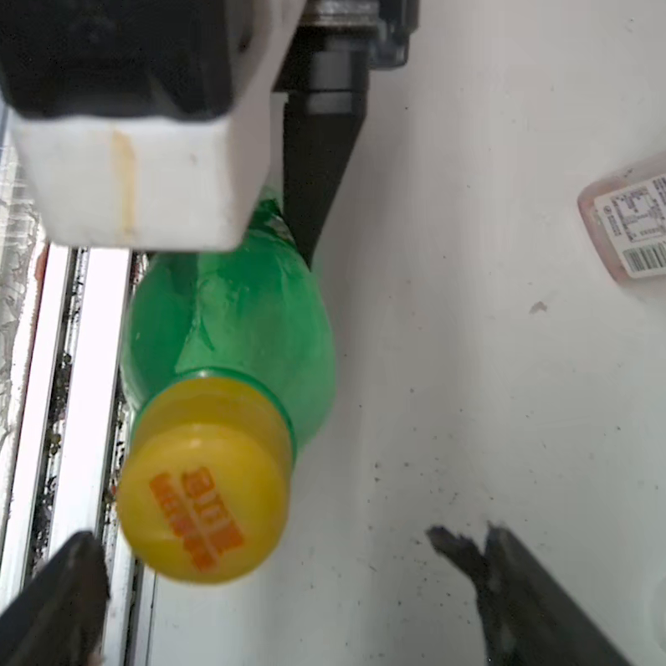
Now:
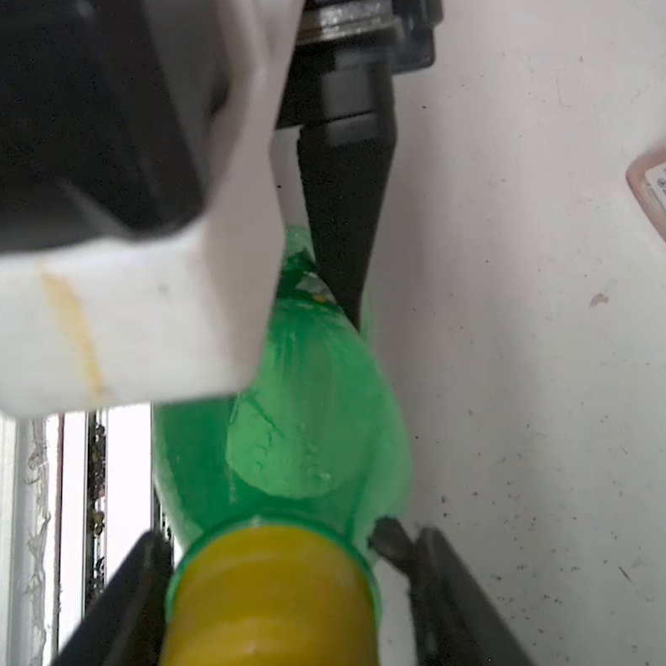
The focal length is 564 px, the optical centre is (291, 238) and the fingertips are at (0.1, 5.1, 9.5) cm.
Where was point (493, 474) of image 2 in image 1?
[424, 449]
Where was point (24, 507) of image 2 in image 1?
out of view
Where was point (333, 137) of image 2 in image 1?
[313, 106]
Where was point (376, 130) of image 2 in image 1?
[351, 106]
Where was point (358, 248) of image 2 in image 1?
[320, 198]
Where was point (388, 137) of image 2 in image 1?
[359, 114]
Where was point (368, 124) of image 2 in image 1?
[344, 100]
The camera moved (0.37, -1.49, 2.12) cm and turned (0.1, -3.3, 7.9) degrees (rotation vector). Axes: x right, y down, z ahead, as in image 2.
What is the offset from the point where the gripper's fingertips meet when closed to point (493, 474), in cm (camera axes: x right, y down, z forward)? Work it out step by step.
In image 1: (424, 449)
Lens distortion: small
Without the rotation = (424, 449) rotated by (-0.1, 3.3, -7.9) degrees = (487, 431)
Parallax in y = 431 − 474 = -43 px
Pixels from centre = 431 − 238 = 193 px
Depth = (focal length × move down − pixels from centre × move ahead) / parallax = (564 × (-1.49) − 193 × 2.12) / (-43) = (-840.36 − 409.16) / (-43) = -1249.52 / (-43) = 29.1 cm
Right of the camera ≈ 10.4 cm
Down from the camera ≈ 11.4 cm
From the fingertips = (right, down, depth) − fingertips = (10.4, 11.4, 29.1) − (0.1, 5.1, 9.5) = (10.3, 6.3, 19.6) cm
Between the fingers? no
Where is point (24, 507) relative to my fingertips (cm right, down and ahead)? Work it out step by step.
In image 1: out of view, so can't triangulate
Estimated depth ≈ 25.4 cm
Right of the camera ≈ -12.1 cm
Down from the camera ≈ 11.3 cm
From the fingertips = (right, down, depth) − fingertips = (-12.1, 11.3, 25.4) − (0.1, 5.1, 9.5) = (-12.2, 6.2, 15.9) cm
Between the fingers? no
